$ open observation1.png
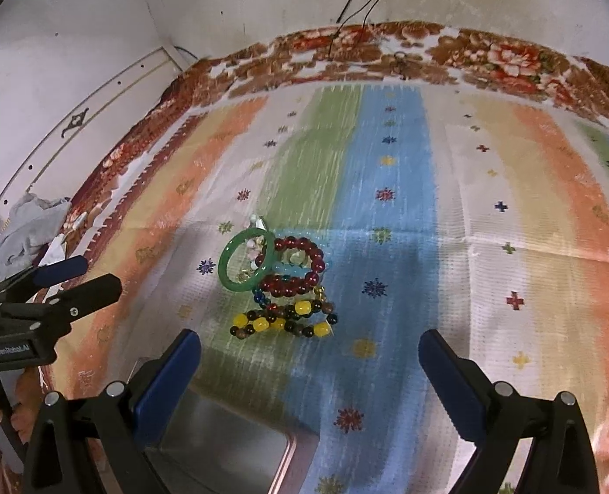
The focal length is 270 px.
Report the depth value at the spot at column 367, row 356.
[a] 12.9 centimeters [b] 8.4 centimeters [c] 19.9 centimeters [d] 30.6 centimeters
[c]
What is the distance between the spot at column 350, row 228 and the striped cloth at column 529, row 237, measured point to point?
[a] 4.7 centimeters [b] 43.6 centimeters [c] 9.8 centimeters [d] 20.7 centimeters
[d]
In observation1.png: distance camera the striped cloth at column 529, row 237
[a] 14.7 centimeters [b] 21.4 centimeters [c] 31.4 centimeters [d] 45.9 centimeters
[b]
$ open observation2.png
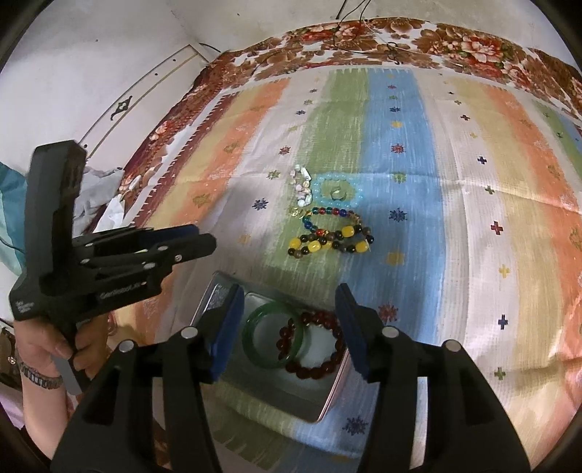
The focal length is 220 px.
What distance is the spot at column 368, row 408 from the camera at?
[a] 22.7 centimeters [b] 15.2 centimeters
[b]
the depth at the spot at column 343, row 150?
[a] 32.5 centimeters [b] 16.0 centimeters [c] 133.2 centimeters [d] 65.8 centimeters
[a]
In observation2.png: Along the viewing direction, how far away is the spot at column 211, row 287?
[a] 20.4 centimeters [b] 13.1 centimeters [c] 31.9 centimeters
[a]
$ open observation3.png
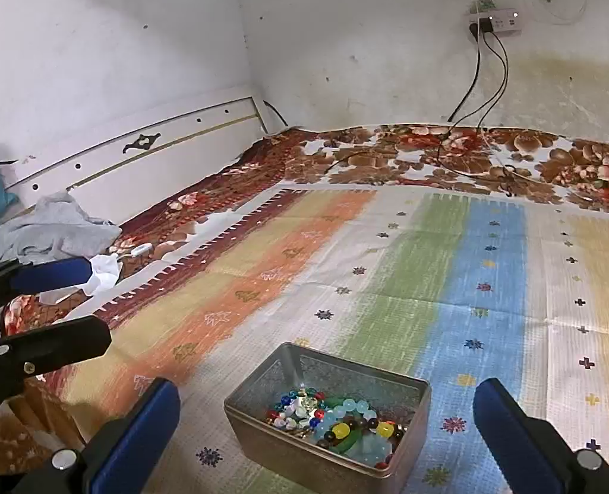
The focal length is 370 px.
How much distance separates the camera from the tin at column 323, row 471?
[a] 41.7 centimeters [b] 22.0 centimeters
[b]
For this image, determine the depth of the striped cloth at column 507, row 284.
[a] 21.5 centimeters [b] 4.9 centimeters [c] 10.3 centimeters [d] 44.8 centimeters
[d]
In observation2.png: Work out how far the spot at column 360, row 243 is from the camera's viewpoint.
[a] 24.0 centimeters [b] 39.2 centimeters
[a]
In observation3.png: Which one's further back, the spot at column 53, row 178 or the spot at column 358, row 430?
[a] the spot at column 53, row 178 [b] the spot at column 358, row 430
[a]
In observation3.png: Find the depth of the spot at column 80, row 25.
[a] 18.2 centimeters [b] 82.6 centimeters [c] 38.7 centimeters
[b]
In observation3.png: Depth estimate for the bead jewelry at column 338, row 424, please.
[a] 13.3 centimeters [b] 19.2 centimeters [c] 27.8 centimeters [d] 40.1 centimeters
[c]
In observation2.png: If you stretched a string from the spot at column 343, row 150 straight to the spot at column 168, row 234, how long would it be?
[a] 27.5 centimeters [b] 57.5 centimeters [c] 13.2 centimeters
[a]
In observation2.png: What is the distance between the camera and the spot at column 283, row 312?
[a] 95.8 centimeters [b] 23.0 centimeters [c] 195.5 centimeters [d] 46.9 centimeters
[b]
